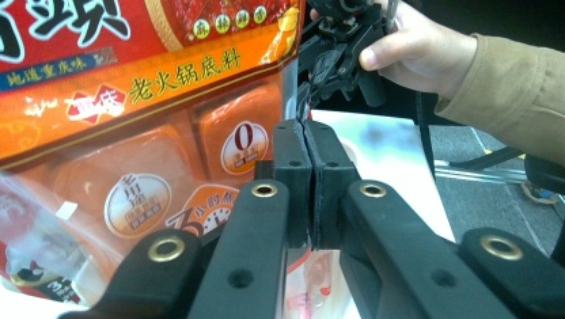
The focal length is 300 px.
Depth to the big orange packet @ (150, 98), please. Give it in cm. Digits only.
13.7
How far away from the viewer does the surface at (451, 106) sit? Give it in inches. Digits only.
12.0
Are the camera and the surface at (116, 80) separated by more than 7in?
Nope.
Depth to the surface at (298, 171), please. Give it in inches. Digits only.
3.5
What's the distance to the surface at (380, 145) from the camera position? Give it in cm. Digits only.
37.0
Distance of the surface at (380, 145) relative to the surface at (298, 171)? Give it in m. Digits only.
0.306
